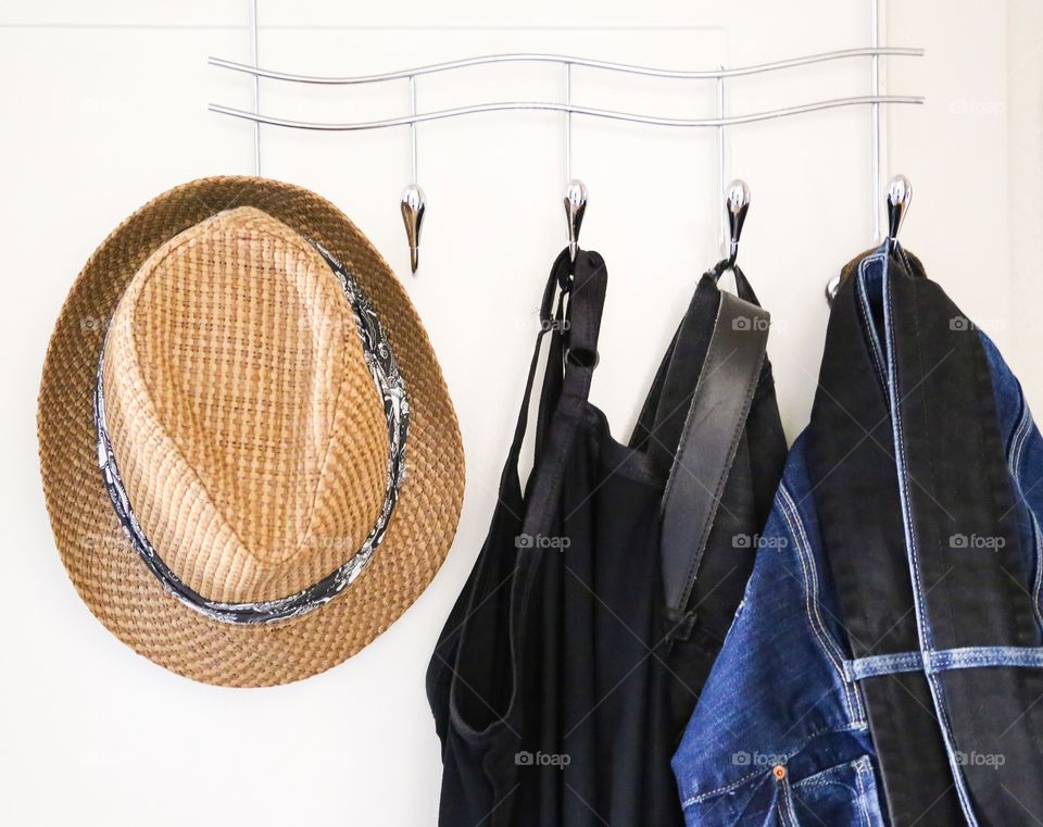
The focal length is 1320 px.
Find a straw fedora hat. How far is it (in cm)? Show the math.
Position in the image: (247, 434)
Edges: (212, 182), (277, 681)
Apparent size = sqrt((277 - 212)^2 + (681 - 182)^2) = 503 px
Physical size: about 26.8 cm
Distance = focal length * physical size / apparent size = 1320 * 26.8 / 503 = 70.3 cm
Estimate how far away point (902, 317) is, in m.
0.720
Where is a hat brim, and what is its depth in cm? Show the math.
Position in the image: (93, 508)
Edges: (180, 186), (289, 681)
Apparent size = sqrt((289 - 180)^2 + (681 - 186)^2) = 507 px
Physical size: about 29.0 cm
Distance = focal length * physical size / apparent size = 1320 * 29.0 / 507 = 75.5 cm
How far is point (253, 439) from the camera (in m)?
0.681
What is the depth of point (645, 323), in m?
0.814
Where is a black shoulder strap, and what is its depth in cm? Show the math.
Position in the image: (710, 441)
Edges: (670, 614), (745, 301)
Apparent size = sqrt((745 - 670)^2 + (614 - 301)^2) = 322 px
Physical size: about 18.1 cm
Distance = focal length * physical size / apparent size = 1320 * 18.1 / 322 = 74.2 cm
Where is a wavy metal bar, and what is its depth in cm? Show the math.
Position in the image: (566, 62)
Edges: (213, 62), (919, 57)
Apparent size = sqrt((919 - 213)^2 + (62 - 57)^2) = 706 px
Physical size: about 42.2 cm
Distance = focal length * physical size / apparent size = 1320 * 42.2 / 706 = 78.9 cm
